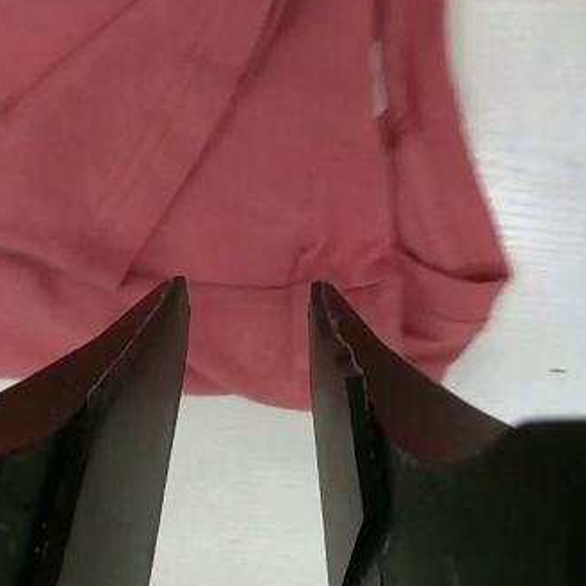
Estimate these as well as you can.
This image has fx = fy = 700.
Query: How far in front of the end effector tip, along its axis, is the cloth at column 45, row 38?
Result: Around 0.135m
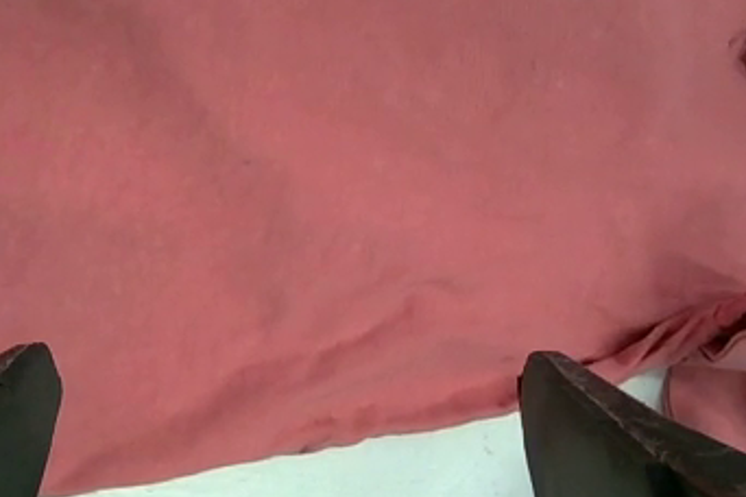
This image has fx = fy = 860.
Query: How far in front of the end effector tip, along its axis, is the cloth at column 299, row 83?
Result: Around 0.128m
